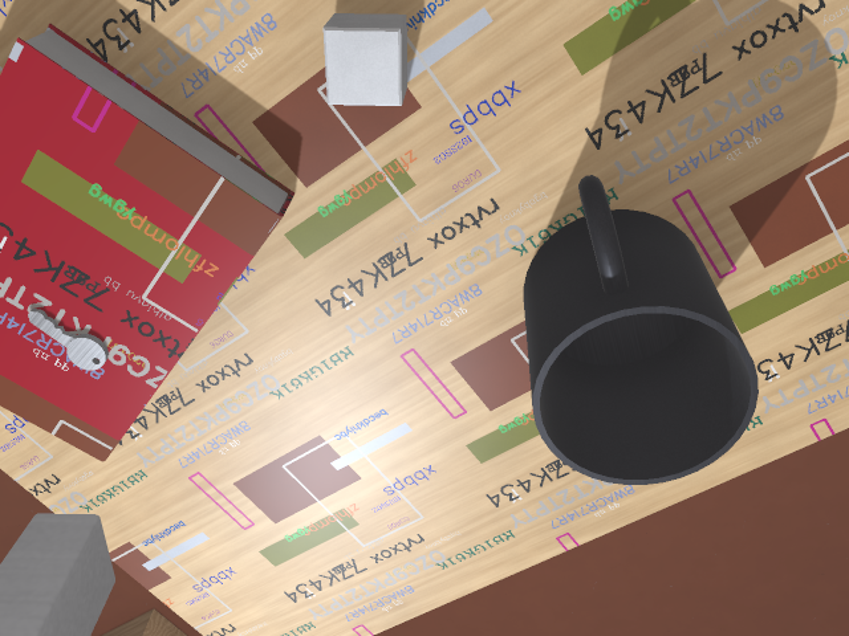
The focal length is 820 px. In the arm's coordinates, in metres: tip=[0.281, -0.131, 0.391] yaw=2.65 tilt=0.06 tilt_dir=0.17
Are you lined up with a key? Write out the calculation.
Key: at (74, 345)
Going straight down, the gripper lands at: (494, 21)
Offset right in the image ≈ -0.202 m
Offset up in the image ≈ -0.152 m
Image right, in the arm's axes = (cos(yaw), sin(yaw)) = (cos(2.65), sin(2.65)) = (-0.882, 0.472)
Image up, in the arm's axes = (-sin(yaw), cos(yaw)) = (-0.472, -0.882)
Move = offset right × image right + offset up × image up = -0.202 × (-0.882, 0.472) + (-0.152) × (-0.472, -0.882) = (0.250, 0.039) m
Goal = tip + move = (0.281, -0.131) + (0.250, 0.039) = (0.531, -0.092) m
Length of the move = √(0.250² + 0.039²) = 0.253 m
Lined up (within 0.02 m)? 0.253 ≥ 0.02, so no
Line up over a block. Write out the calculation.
Block: at (366, 58)
Going straight down, the gripper lands at: (494, 21)
Offset right in the image ≈ -0.052 m
Offset up in the image ≈ -0.009 m
Image right, in the arm's axes = (cos(yaw), sin(yaw)) = (cos(2.65), sin(2.65)) = (-0.882, 0.472)
Image up, in the arm's axes = (-sin(yaw), cos(yaw)) = (-0.472, -0.882)
Move = offset right × image right + offset up × image up = -0.052 × (-0.882, 0.472) + (-0.009) × (-0.472, -0.882) = (0.050, -0.017) m
Goal = tip + move = (0.281, -0.131) + (0.050, -0.017) = (0.331, -0.148) m
Length of the move = √(0.050² + (-0.017)²) = 0.053 m
Already lined up (within 0.02 m)? 0.053 ≥ 0.02, so no
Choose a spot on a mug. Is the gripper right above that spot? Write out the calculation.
Mug: at (637, 366)
Going straight down, the gripper lands at: (494, 21)
Offset right in the image ≈ 0.081 m
Offset up in the image ≈ -0.169 m
Image right, in the arm's axes = (cos(yaw), sin(yaw)) = (cos(2.65), sin(2.65)) = (-0.882, 0.472)
Image up, in the arm's axes = (-sin(yaw), cos(yaw)) = (-0.472, -0.882)
Move = offset right × image right + offset up × image up = 0.081 × (-0.882, 0.472) + (-0.169) × (-0.472, -0.882) = (0.008, 0.187) m
Goal = tip + move = (0.281, -0.131) + (0.008, 0.187) = (0.289, 0.056) m
Length of the move = √(0.008² + 0.187²) = 0.187 m
Lined up (within 0.02 m)? 0.187 ≥ 0.02, so no
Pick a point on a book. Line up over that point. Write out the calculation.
Book: at (110, 236)
Going straight down, the gripper lands at: (494, 21)
Offset right in the image ≈ -0.175 m
Offset up in the image ≈ -0.093 m
Image right, in the arm's axes = (cos(yaw), sin(yaw)) = (cos(2.65), sin(2.65)) = (-0.882, 0.472)
Image up, in the arm's axes = (-sin(yaw), cos(yaw)) = (-0.472, -0.882)
Move = offset right × image right + offset up × image up = -0.175 × (-0.882, 0.472) + (-0.093) × (-0.472, -0.882) = (0.198, -0.001) m
Goal = tip + move = (0.281, -0.131) + (0.198, -0.001) = (0.479, -0.132) m
Length of the move = √(0.198² + (-0.001)²) = 0.198 m
Already lined up (within 0.02 m)? 0.198 ≥ 0.02, so no
